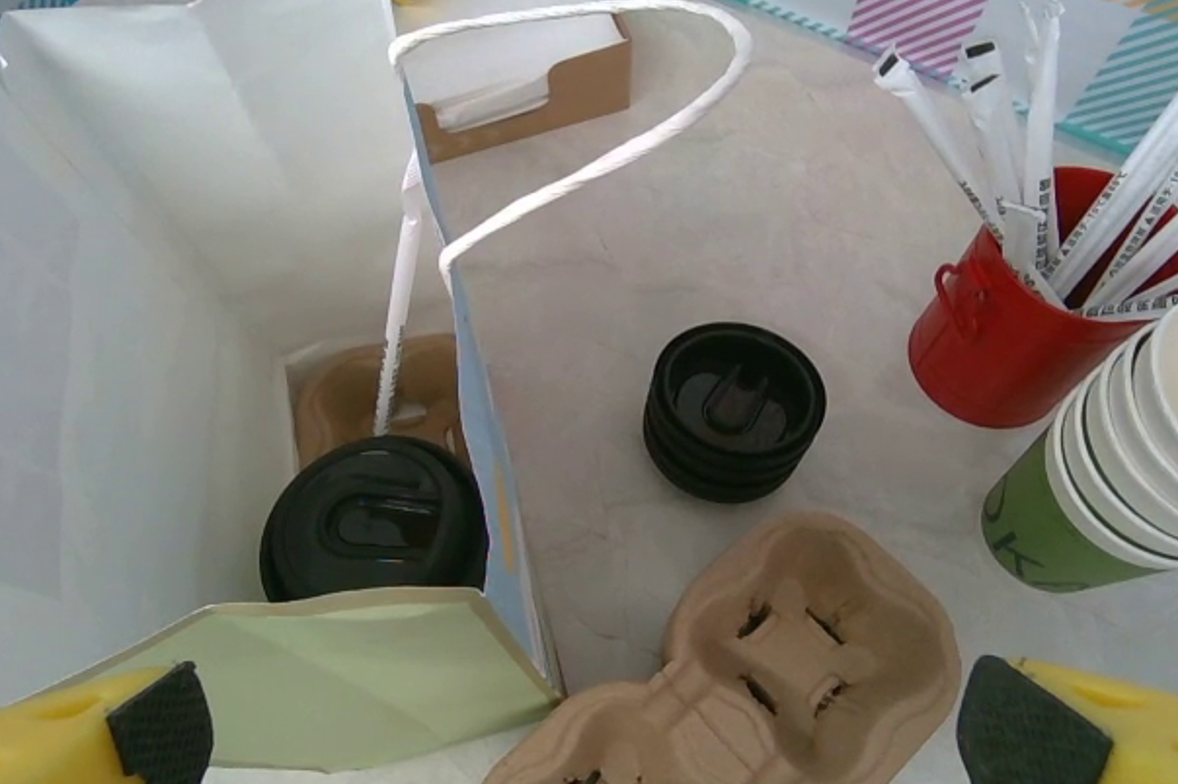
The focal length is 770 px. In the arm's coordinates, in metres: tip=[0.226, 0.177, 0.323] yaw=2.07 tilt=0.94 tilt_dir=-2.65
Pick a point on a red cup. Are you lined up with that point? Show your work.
Red cup: at (997, 353)
Spot straight below the gripper: (577, 782)
Gap right in the image ≈ 0.218 m
Gap up in the image ≈ 0.195 m
Image right, in the arm's axes = (cos(yaw), sin(yaw)) = (cos(2.07), sin(2.07)) = (-0.479, 0.878)
Image up, in the arm's axes = (-sin(yaw), cos(yaw)) = (-0.878, -0.479)
Move = gap right × image right + gap up × image up = 0.218 × (-0.479, 0.878) + 0.195 × (-0.878, -0.479) = (-0.276, 0.098) m
Target = tip + move = (0.226, 0.177) + (-0.276, 0.098) = (-0.050, 0.275) m
Distance to move = √((-0.276)² + 0.098²) = 0.293 m
Lined up (within 0.02 m)? 0.293 ≥ 0.02, so no
